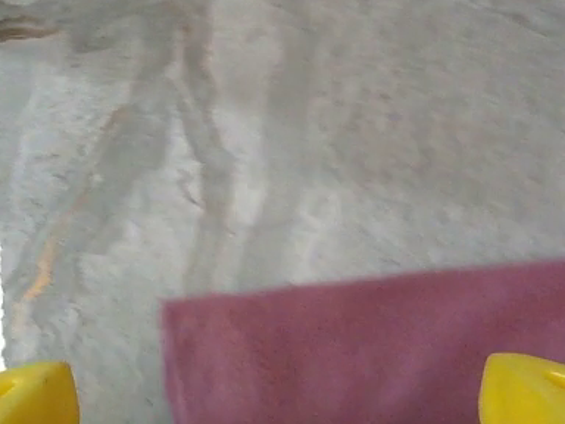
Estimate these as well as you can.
real distance pixel (325, 75) to pixel (449, 56) - 3.8cm
spatial distance pixel (137, 3) to pixel (320, 331) - 10.2cm
pixel (137, 3) distance to camera - 15.8cm
pixel (437, 5) distance to camera - 17.0cm
foreground pick, pixel (449, 56) vs pixel (261, 290) - pixel (261, 290)
depth to pixel (325, 75) - 16.0cm
pixel (368, 264) depth estimate - 14.8cm
